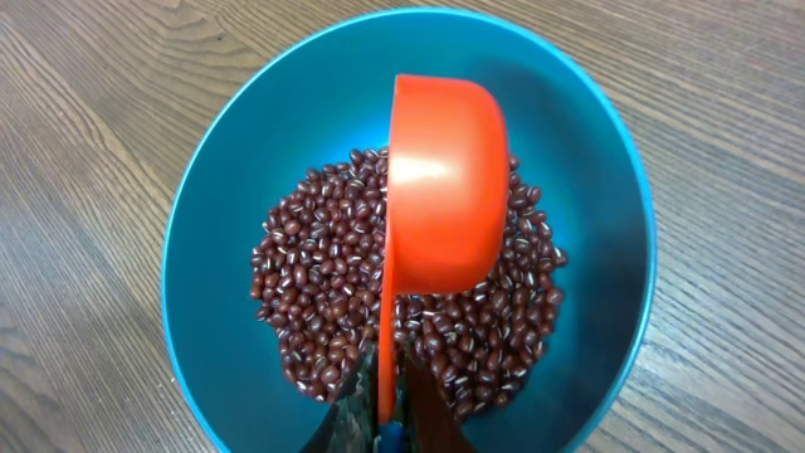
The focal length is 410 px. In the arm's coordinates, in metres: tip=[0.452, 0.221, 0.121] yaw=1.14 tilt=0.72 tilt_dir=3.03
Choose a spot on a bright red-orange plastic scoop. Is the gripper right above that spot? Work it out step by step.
Bright red-orange plastic scoop: at (448, 146)
Where the gripper would land: (447, 355)
Gap right in the image ≈ 0.014 m
Gap up in the image ≈ 0.051 m
Image right, in the arm's axes = (cos(yaw), sin(yaw)) = (cos(1.14), sin(1.14)) = (0.418, 0.909)
Image up, in the arm's axes = (-sin(yaw), cos(yaw)) = (-0.909, 0.418)
Move = gap right · image right + gap up · image up = 0.014 · (0.418, 0.909) + 0.051 · (-0.909, 0.418) = (-0.041, 0.034) m
New position = tip + move = (0.452, 0.221) + (-0.041, 0.034) = (0.411, 0.255) m
Length of the move = √((-0.041)² + 0.034²) = 0.053 m
Lined up (within 0.02 m)? 0.053 ≥ 0.02, so no
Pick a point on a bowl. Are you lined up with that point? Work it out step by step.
Bowl: at (308, 112)
Where the gripper would land: (447, 355)
Gap right in the image ≈ -0.058 m
Gap up in the image ≈ 0.105 m
Image right, in the arm's axes = (cos(yaw), sin(yaw)) = (cos(1.14), sin(1.14)) = (0.418, 0.909)
Image up, in the arm's axes = (-sin(yaw), cos(yaw)) = (-0.909, 0.418)
Move = gap right · image right + gap up · image up = -0.058 · (0.418, 0.909) + 0.105 · (-0.909, 0.418) = (-0.120, -0.009) m
New position = tip + move = (0.452, 0.221) + (-0.120, -0.009) = (0.332, 0.212) m
Length of the move = √((-0.120)² + (-0.009)²) = 0.120 m
Lined up (within 0.02 m)? 0.120 ≥ 0.02, so no
